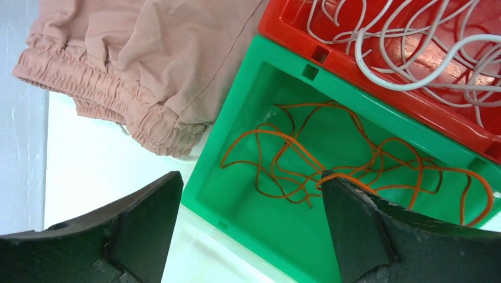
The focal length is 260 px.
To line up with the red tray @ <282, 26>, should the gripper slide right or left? right
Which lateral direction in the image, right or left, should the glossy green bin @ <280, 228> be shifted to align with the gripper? left
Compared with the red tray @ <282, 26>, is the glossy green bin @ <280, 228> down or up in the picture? down
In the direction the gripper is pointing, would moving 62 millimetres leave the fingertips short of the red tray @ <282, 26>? no
